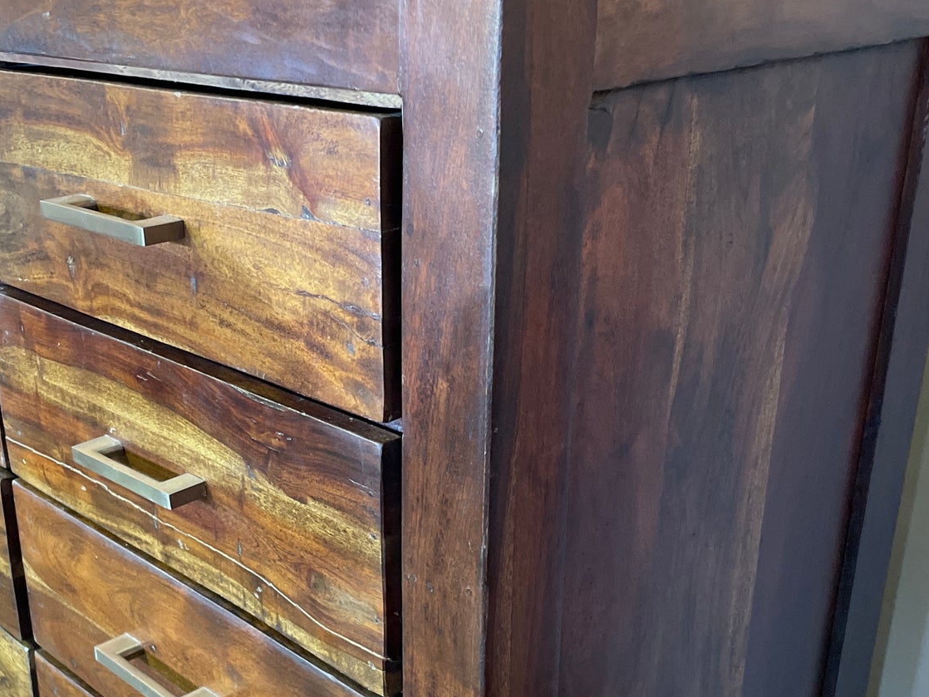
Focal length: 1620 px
Operator: distance from camera to the silver drawer pull at (111, 222)?
Robot: 5.5 ft
Operator: The point at (865, 174) nearer to the lens than the point at (461, 390)?
Robot: no
Operator: What's the depth of the point at (670, 625) in this frame?
Robot: 5.7 ft
Operator: In this image, is the wood drawer front at (230, 206) over 4 ft away from the camera?
Robot: yes
Operator: what depth is the point at (683, 682) at
Robot: 5.9 ft
Operator: What's the 3D distance the silver drawer pull at (111, 222) to the point at (683, 682)?
Robot: 2.6 ft
